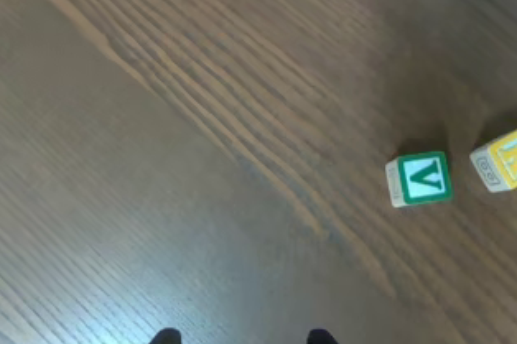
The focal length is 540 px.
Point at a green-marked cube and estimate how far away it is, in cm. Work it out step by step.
Position in the image: (419, 172)
Endpoints: (390, 183), (448, 174)
Size in the image = sqrt((448 - 390)^2 + (183 - 174)^2) = 59 px
True size ≈ 3.6 cm
Depth = focal length * true size / size in the image = 540 * 3.6 / 59 = 32.9 cm
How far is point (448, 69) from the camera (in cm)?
36.8
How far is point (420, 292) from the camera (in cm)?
35.2
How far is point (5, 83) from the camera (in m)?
0.38
